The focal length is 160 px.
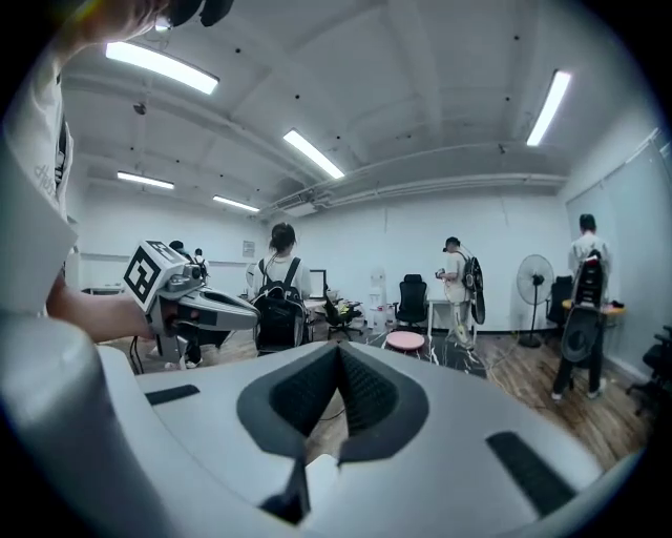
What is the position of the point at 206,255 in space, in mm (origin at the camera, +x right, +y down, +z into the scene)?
(-4090, -358, 4087)

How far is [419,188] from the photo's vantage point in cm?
253.0

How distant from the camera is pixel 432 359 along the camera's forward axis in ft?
2.322

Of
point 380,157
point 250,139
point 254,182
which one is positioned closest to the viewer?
point 250,139

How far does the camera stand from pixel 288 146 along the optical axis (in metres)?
2.536

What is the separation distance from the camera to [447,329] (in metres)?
2.615

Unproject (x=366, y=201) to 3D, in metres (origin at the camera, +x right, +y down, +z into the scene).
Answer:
(0.681, -1.577, 3.588)

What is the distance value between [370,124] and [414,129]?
826 millimetres

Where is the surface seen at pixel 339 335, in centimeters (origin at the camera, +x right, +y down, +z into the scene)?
(2.4, 124.3, 275.4)

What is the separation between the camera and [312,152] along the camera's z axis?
6.232ft

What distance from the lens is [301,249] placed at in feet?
15.132

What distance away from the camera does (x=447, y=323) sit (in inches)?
103.37

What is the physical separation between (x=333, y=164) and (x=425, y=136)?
6.452 ft

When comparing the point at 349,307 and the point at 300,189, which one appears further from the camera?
the point at 300,189

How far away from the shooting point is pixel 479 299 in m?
1.579

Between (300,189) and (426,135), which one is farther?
(300,189)

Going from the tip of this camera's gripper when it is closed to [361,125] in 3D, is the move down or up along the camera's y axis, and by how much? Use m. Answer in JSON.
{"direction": "up", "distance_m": 2.515}

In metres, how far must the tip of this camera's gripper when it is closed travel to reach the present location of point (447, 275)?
2.255

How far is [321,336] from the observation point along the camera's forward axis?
9.000 ft

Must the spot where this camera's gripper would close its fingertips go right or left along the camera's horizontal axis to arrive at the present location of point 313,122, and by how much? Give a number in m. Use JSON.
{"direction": "left", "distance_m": 0.409}

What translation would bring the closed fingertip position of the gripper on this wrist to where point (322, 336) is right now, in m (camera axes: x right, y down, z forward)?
(-0.274, 1.208, 2.635)

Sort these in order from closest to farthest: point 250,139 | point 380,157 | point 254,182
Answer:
point 250,139 < point 380,157 < point 254,182

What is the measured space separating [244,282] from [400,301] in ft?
16.497

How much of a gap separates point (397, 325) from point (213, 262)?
5.478 metres

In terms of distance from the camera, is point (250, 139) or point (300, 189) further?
point (300, 189)

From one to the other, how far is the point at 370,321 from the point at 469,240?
2527mm

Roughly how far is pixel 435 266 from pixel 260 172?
4280mm
